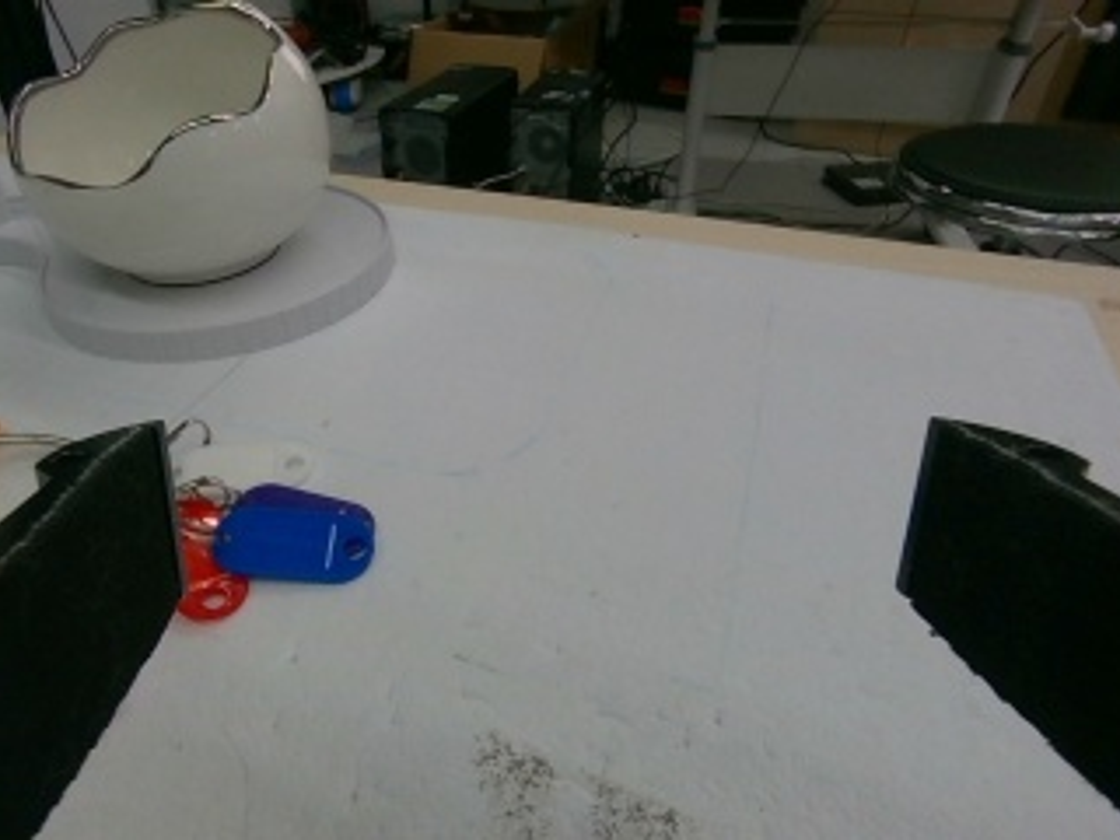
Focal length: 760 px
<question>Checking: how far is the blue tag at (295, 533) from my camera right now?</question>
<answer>22.0 cm from the camera.</answer>
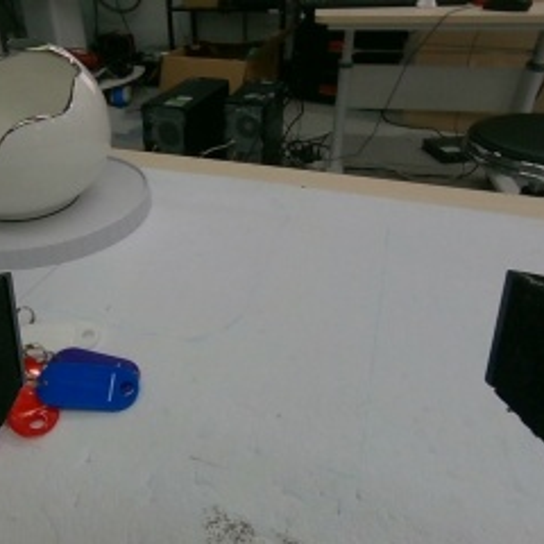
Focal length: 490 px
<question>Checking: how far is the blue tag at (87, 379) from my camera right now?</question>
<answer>22.4 cm from the camera.</answer>
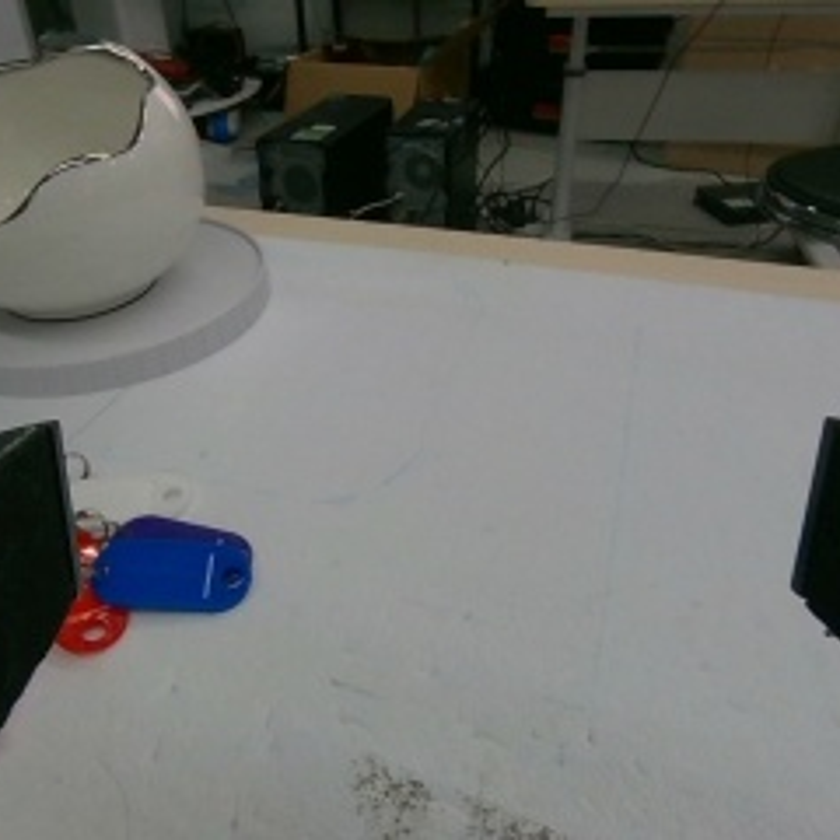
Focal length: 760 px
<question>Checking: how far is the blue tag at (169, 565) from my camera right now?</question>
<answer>22.3 cm from the camera.</answer>
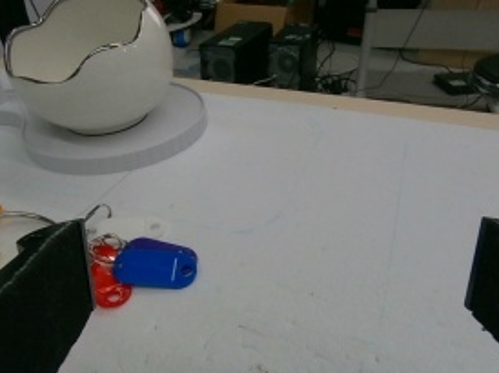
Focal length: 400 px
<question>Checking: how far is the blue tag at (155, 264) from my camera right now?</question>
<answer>21.9 cm from the camera.</answer>
